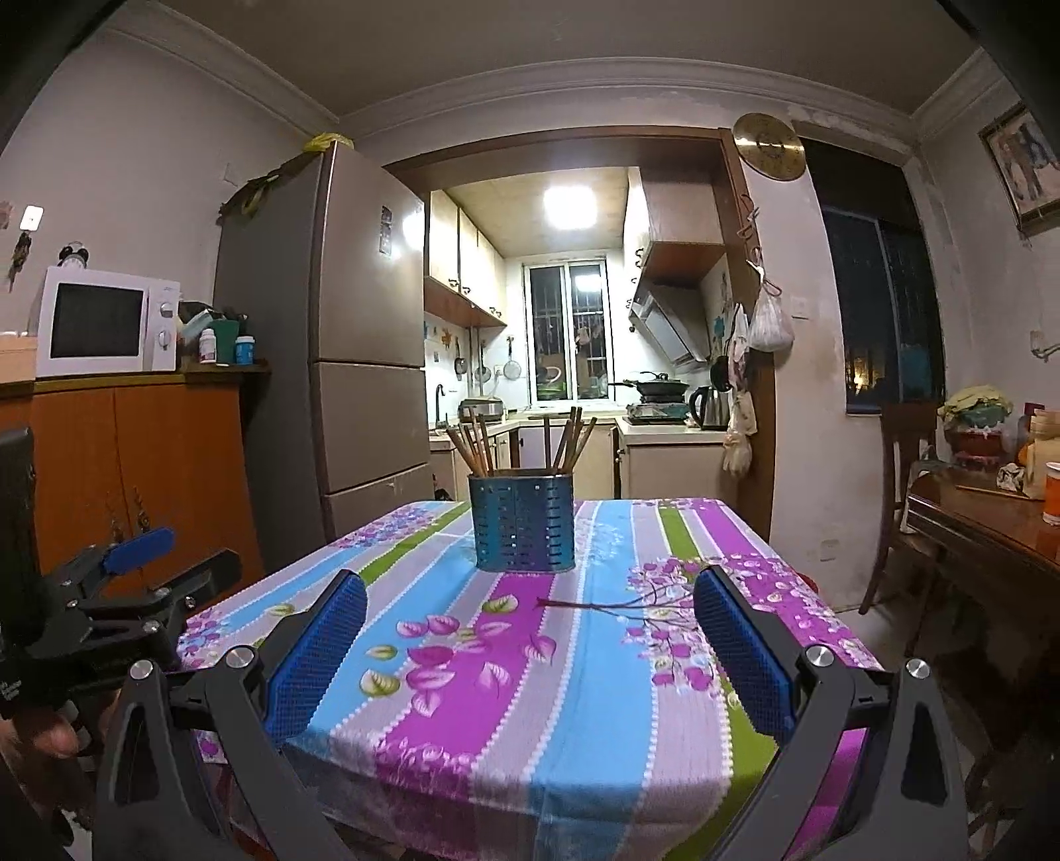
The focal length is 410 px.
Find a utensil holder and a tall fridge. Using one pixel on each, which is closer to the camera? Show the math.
Utensil holder: pixel (521, 509), depth ≈ 55.7 cm
Tall fridge: pixel (322, 249), depth ≈ 89.3 cm
Comparison: 55.7 < 89.3
Answer: utensil holder
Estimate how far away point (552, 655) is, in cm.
35.8
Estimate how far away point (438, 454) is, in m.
1.924
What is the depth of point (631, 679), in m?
0.309
